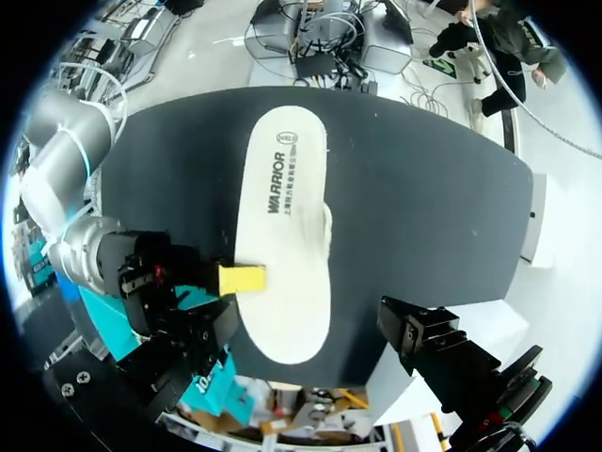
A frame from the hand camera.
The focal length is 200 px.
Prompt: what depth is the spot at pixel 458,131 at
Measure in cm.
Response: 25.8 cm

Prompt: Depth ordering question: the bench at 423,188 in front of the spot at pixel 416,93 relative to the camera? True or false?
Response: true

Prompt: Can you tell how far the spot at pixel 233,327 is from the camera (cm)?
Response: 9.7 cm

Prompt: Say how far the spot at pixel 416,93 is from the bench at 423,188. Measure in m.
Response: 1.030 m

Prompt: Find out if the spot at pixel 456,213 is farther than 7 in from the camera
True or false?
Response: true

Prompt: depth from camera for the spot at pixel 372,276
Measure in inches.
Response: 13.1 in

